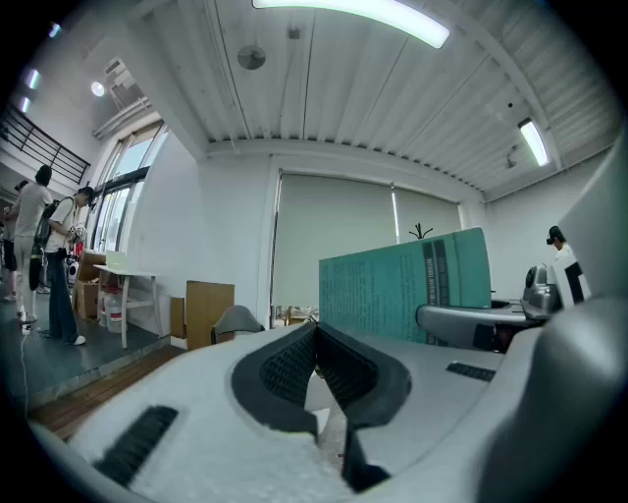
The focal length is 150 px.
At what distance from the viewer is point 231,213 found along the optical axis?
161.0 centimetres

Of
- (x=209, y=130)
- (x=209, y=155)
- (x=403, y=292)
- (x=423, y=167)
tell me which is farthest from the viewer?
(x=423, y=167)

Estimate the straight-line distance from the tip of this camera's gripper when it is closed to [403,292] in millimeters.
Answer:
121

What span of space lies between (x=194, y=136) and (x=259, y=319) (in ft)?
7.730

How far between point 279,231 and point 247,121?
1.459m

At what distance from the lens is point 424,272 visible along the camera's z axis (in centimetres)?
15.1

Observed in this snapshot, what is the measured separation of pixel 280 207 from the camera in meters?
1.878

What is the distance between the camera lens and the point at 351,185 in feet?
6.622

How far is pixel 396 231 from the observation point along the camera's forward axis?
1.989 meters

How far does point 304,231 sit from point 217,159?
1653mm

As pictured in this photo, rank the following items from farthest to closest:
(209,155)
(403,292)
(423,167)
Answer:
(423,167) → (209,155) → (403,292)

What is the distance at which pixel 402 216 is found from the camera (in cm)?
202.6

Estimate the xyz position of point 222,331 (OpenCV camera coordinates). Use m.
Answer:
(-0.911, 0.796, 1.246)

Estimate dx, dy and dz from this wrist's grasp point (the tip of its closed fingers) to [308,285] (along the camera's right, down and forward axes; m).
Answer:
(-0.062, 0.351, 1.672)

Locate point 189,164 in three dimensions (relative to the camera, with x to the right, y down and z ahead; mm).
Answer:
(-1851, -1324, 1642)

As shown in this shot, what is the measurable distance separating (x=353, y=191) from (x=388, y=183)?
61.5 cm

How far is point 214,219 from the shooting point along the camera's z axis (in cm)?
158.1

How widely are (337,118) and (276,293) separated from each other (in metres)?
2.230

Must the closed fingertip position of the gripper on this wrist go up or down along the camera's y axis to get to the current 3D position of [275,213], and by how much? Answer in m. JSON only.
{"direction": "up", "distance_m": 0.543}

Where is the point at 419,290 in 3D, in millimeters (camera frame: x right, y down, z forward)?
(127, 45, 152)

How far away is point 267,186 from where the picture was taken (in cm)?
170.2

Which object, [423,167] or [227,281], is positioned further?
[423,167]

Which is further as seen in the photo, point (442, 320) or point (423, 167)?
point (423, 167)

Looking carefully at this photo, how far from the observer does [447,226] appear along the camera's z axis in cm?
211.5

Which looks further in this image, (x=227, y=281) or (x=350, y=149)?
(x=350, y=149)

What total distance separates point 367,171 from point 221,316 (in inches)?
104.51

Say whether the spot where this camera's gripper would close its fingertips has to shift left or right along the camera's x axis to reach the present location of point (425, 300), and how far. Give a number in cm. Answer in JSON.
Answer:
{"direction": "right", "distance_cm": 12.3}
